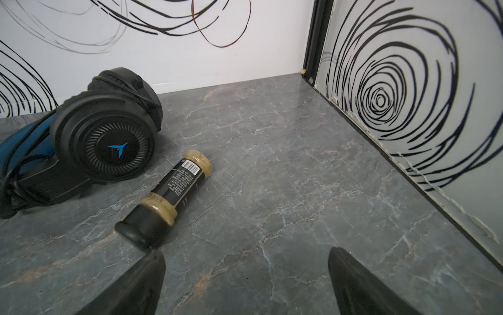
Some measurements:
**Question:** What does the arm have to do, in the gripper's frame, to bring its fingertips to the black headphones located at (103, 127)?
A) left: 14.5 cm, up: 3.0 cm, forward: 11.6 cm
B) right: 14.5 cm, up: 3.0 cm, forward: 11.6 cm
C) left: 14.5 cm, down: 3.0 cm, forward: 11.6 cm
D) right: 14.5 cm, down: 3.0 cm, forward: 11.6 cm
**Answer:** A)

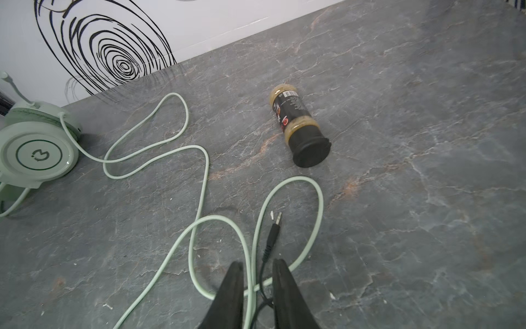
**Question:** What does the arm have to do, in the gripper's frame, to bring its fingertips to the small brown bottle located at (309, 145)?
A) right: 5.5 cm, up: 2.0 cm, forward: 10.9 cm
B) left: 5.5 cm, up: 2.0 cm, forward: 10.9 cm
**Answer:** A)

